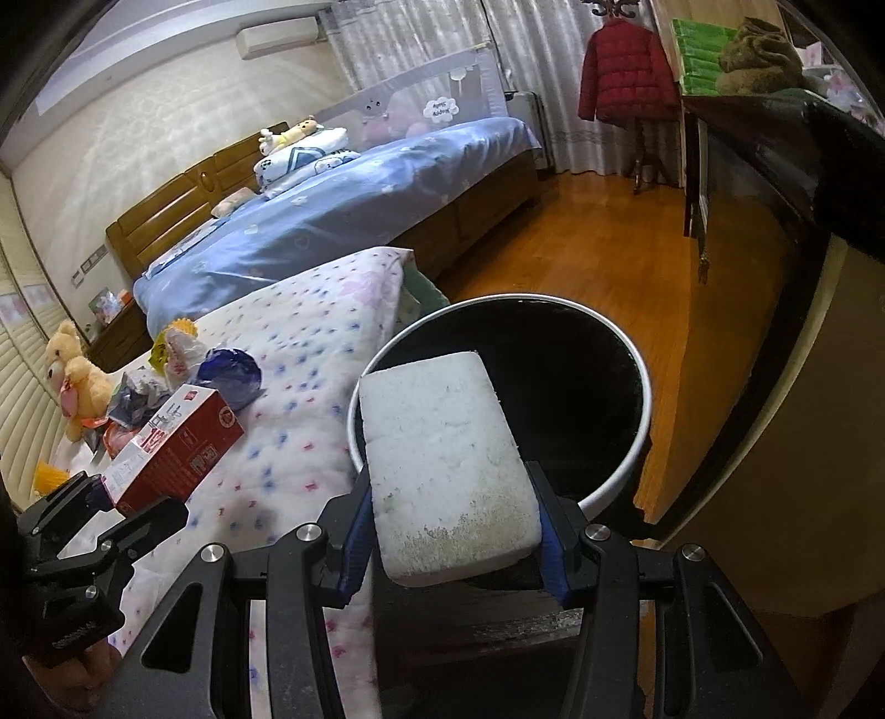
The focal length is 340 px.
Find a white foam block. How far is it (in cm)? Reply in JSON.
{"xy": [453, 495], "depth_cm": 9.4}
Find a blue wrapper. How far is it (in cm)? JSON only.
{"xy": [232, 373], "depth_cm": 22.4}
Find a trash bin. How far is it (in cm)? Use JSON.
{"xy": [569, 380], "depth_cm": 28.7}
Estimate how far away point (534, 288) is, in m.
1.106
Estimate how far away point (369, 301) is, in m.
0.314
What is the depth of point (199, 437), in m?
0.136
